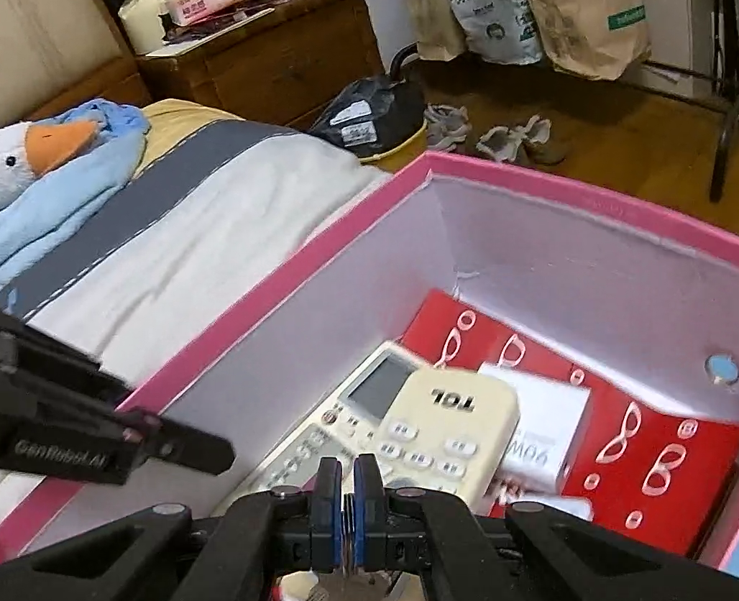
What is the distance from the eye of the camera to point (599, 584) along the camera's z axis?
0.195 feet

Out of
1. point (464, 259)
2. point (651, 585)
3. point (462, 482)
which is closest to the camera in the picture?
point (651, 585)

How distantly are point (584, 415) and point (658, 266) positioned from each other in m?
0.08

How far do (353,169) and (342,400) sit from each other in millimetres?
337

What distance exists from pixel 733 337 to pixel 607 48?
1154 mm

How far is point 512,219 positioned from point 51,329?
449 millimetres

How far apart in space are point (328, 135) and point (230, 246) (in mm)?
526

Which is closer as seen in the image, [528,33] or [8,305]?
[8,305]

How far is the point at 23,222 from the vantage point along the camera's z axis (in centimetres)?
58.7

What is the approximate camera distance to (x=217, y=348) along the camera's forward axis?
240mm

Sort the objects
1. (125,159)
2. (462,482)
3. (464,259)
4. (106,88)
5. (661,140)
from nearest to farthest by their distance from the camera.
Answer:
(462,482) → (464,259) → (125,159) → (106,88) → (661,140)

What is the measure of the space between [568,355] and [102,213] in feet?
1.92

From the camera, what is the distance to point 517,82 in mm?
1576

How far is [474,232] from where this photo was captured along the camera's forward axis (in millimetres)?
300

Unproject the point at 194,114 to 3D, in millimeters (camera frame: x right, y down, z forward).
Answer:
(-270, -297, 782)

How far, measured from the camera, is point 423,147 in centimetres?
100.5

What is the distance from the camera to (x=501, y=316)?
0.32 metres

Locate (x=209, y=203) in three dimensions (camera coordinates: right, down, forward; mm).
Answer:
(-170, -107, 557)

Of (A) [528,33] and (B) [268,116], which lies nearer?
(B) [268,116]

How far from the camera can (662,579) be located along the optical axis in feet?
0.19

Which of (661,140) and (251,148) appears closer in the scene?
(251,148)

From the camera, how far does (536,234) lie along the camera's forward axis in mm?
267

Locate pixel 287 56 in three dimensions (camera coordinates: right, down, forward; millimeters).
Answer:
(-151, -472, 953)
